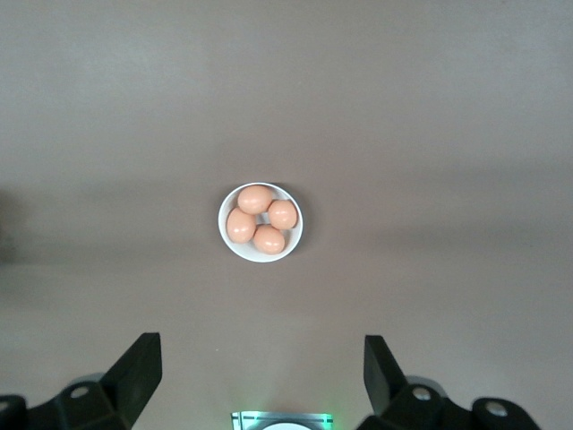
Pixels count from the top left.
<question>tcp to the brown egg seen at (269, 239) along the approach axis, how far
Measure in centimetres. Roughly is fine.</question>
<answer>About 33 centimetres.</answer>
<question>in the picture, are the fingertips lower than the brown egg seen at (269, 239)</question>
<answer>Yes.</answer>
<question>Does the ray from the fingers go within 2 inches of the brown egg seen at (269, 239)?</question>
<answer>Yes.</answer>
